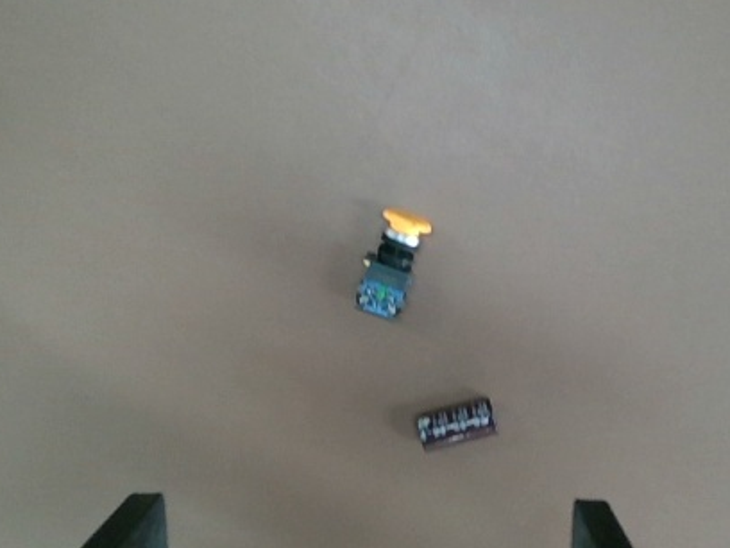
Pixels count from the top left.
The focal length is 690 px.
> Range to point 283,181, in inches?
21.8 inches, roughly.
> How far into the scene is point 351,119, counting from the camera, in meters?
Maybe 0.540 meters.
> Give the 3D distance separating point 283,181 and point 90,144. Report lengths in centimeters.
I'd say 15.7 centimeters.
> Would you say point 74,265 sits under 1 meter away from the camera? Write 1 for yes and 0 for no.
1
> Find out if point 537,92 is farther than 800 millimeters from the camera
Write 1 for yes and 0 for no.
0
